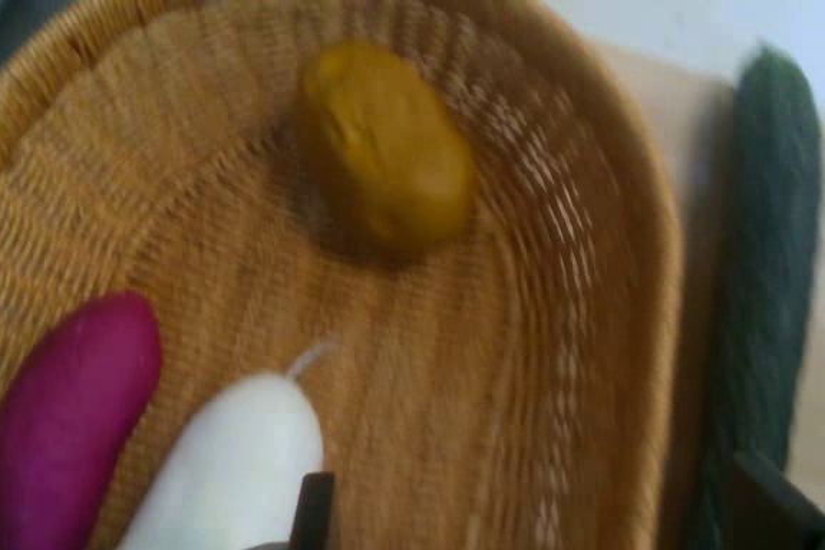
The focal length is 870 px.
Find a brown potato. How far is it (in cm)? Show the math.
Position in the image: (386, 142)
Edge pixels: (330, 46), (438, 245)
Size in the image = √((438 - 330)² + (245 - 46)²) = 226 px
Physical size ≈ 9.1 cm
Distance from the camera = focal length × physical size / size in the image = 870 × 9.1 / 226 = 35.0 cm
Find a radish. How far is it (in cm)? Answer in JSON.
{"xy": [215, 488], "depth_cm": 28.8}
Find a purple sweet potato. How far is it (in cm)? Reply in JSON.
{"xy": [65, 431], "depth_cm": 30.6}
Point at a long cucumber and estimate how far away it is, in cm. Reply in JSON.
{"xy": [769, 260], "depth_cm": 33.8}
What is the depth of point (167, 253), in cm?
37.0
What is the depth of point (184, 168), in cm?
38.3
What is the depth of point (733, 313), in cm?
34.0
